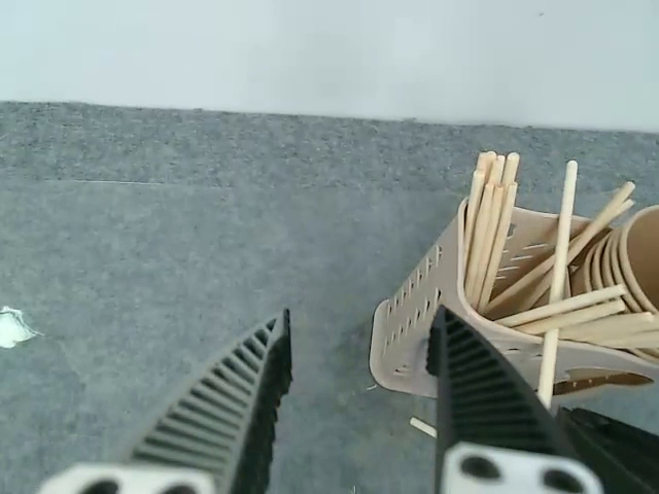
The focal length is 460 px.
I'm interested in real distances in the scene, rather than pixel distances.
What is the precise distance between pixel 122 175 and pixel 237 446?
14.49 inches

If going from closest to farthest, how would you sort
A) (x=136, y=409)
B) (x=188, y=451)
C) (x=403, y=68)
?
(x=188, y=451), (x=136, y=409), (x=403, y=68)

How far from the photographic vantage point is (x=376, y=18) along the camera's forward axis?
386 mm

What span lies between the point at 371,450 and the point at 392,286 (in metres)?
0.131

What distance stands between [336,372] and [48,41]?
0.346 meters

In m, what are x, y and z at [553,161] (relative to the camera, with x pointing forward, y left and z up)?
(0.505, -0.244, 0.094)

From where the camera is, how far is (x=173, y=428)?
84 millimetres

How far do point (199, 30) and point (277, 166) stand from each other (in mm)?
128

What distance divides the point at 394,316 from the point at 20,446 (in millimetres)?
258

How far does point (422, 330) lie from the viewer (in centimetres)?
26.7

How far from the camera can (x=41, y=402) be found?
1.007 ft

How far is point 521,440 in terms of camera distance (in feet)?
0.270

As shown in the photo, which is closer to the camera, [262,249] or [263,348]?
[263,348]

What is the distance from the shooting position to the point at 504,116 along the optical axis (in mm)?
509

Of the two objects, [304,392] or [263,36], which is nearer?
[304,392]

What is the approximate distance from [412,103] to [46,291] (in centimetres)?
36.9

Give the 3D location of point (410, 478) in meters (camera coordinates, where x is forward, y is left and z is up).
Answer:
(0.328, -0.058, -0.162)

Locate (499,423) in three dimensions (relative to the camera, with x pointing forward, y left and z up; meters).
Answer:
(0.087, -0.032, -0.033)

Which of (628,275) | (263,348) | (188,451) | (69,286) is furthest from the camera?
(69,286)

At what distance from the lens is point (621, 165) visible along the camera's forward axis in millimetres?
523

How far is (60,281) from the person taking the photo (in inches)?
13.64

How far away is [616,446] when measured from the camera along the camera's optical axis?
19.1 cm
